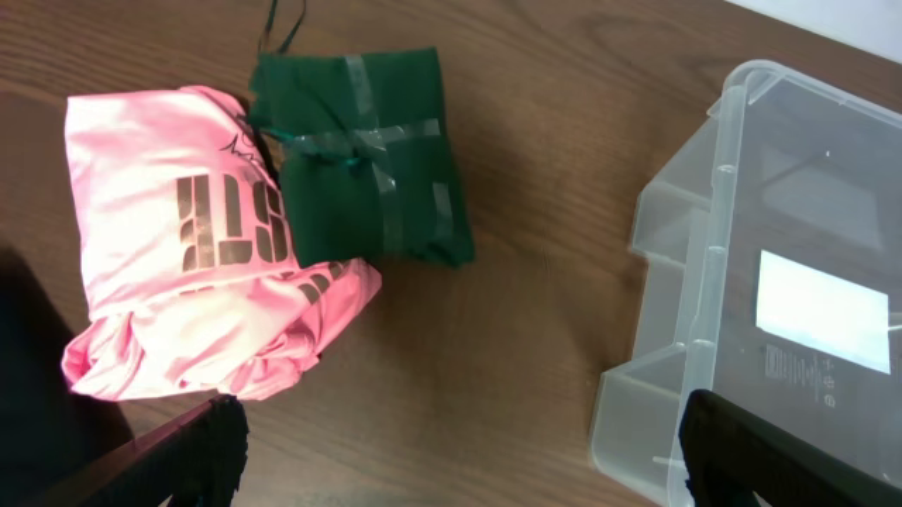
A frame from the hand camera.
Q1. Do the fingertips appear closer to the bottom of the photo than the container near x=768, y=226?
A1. Yes.

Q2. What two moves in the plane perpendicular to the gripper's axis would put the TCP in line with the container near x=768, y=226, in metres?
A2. Right 0.273 m, then down 0.079 m.

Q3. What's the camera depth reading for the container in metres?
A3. ~0.395 m.

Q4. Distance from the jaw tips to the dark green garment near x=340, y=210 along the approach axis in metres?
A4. ~0.201 m.

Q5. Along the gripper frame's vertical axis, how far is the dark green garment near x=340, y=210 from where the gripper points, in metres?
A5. Down 0.030 m.

